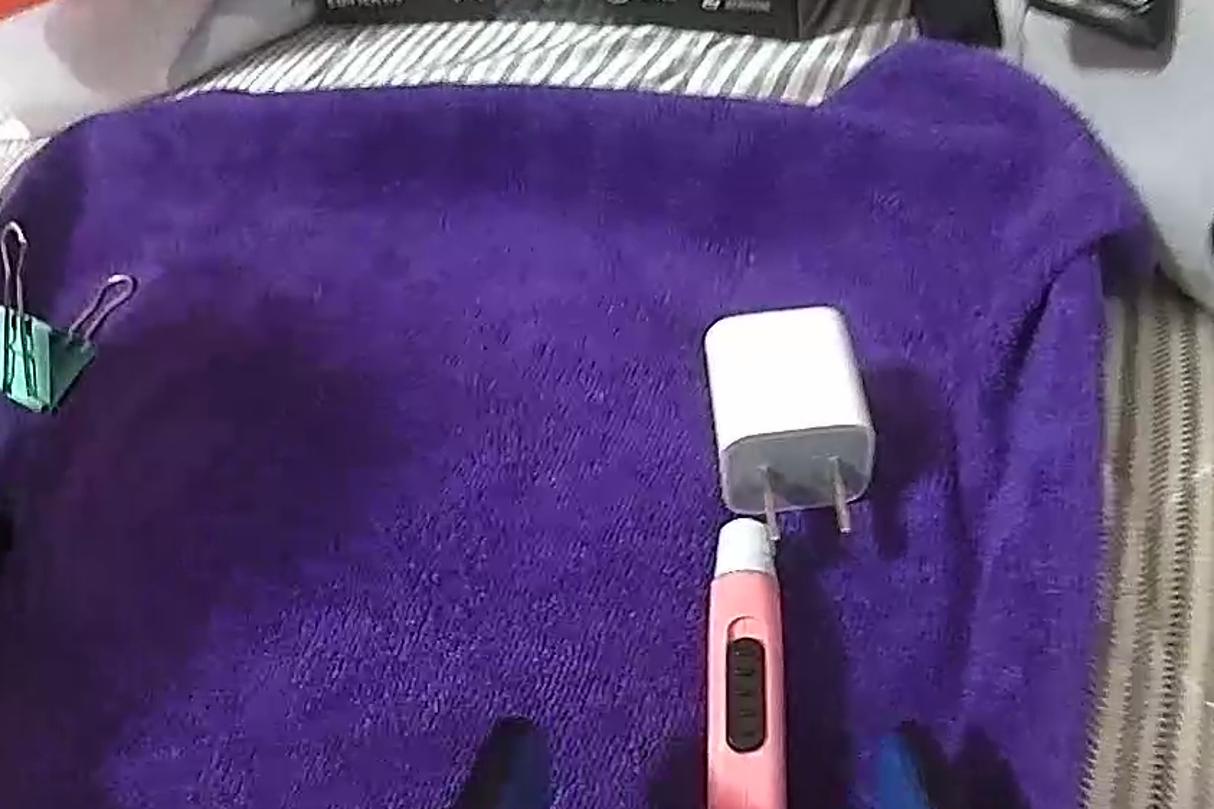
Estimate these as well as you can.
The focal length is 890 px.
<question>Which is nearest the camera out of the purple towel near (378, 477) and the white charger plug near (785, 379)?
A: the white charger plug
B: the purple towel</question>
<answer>A</answer>
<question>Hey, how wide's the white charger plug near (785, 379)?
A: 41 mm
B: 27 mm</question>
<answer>B</answer>
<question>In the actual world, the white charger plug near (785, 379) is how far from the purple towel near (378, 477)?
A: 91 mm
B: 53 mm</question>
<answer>A</answer>
